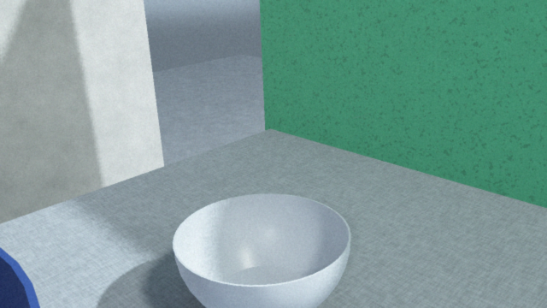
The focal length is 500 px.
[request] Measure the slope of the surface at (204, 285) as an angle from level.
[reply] 86°.
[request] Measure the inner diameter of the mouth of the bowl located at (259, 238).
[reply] 12 cm.
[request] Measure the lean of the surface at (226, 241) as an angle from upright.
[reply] 31°.
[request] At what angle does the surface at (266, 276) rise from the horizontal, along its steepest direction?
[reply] 0°.
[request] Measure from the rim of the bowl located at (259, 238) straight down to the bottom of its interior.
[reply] 5 cm.
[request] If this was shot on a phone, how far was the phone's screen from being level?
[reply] 69°.
